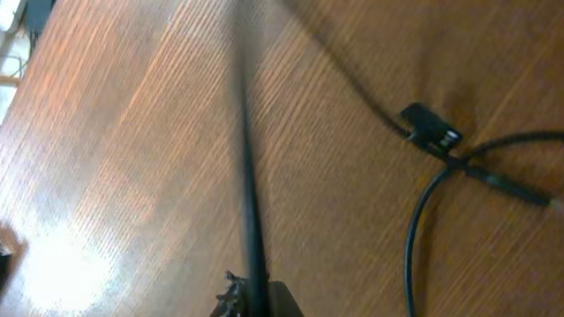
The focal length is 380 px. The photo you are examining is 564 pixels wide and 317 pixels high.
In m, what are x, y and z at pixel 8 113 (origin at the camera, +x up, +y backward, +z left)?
(0.034, -0.270, 0.204)

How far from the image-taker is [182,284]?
0.757 feet

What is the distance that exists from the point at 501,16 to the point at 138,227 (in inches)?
9.44

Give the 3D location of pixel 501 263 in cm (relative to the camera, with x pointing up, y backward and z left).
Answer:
(-5.2, -18.9, -10.9)

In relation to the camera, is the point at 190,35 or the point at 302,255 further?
the point at 190,35

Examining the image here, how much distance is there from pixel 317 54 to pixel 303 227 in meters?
0.099

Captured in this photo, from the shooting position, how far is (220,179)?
0.228 metres

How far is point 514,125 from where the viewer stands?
190mm

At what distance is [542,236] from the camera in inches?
7.28

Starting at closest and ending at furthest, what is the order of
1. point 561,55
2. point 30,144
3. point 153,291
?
point 561,55 < point 153,291 < point 30,144

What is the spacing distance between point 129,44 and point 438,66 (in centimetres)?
19.2

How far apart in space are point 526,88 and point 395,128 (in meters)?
0.065

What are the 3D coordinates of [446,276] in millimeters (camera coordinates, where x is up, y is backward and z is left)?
(-61, -195, -85)

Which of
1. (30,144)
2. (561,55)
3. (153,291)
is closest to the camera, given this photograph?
(561,55)

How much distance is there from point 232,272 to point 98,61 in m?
0.169

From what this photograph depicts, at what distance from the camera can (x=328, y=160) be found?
21.2cm

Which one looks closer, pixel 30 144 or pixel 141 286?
pixel 141 286

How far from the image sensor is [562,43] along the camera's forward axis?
0.611ft

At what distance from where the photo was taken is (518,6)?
0.192 meters

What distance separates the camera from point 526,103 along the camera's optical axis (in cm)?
18.9

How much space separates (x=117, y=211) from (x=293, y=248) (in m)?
0.122

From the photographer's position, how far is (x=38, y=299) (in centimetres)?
25.9
